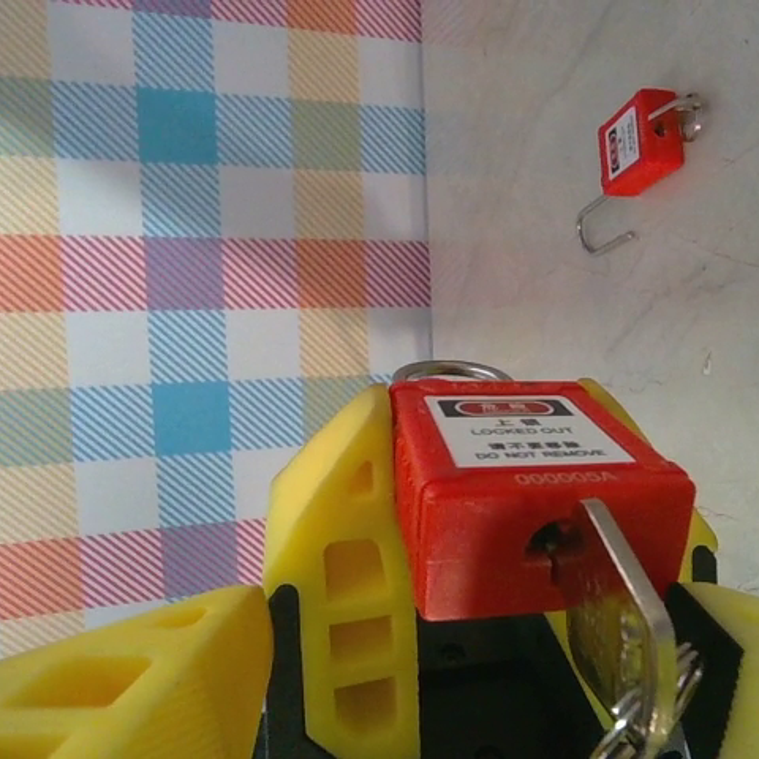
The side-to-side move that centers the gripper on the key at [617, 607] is 1.7 centimeters to the right.
